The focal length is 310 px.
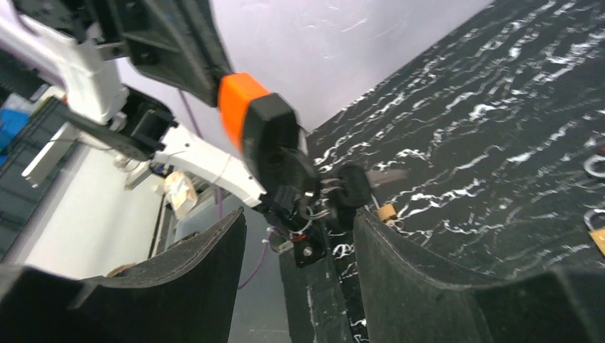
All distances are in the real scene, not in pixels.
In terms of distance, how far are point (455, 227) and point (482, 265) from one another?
0.220 feet

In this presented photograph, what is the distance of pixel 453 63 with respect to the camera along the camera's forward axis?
0.65 meters

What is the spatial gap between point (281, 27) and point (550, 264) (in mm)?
648

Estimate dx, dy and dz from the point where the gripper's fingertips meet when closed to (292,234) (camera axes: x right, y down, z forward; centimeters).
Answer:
(-2.1, 10.5, 49.4)

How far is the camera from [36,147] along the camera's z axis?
2264 millimetres

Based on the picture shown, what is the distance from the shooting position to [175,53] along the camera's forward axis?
0.18m

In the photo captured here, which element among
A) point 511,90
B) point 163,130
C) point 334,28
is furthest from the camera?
point 334,28

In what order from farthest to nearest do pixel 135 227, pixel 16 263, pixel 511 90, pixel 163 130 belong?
1. pixel 135 227
2. pixel 16 263
3. pixel 511 90
4. pixel 163 130

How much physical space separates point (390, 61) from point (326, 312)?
0.59 m

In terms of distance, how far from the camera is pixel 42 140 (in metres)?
2.32

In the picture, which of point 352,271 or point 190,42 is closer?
point 190,42

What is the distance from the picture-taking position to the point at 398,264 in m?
0.08

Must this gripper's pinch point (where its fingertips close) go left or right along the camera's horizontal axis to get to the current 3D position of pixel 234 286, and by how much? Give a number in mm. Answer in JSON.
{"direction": "left", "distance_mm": 25}

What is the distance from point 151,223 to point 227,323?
9.919 feet

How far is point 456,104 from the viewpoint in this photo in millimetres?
591

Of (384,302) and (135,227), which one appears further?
(135,227)

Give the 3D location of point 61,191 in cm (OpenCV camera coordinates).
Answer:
(-178.5, 12.7, 226.1)

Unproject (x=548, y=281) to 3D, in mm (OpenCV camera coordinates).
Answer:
(29, 12, 35)

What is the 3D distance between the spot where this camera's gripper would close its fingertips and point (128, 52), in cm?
15.4

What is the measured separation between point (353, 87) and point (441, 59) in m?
0.22

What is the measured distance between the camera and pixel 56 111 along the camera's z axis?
2534 millimetres

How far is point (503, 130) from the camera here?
0.50m

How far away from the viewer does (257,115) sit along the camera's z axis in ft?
0.41

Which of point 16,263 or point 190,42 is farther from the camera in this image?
point 16,263

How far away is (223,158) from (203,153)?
35 millimetres

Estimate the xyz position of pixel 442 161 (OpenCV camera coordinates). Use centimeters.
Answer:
(24.6, -2.3, 54.3)

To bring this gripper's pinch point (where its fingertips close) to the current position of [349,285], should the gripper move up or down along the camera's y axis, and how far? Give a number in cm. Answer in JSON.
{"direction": "down", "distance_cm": 17.0}
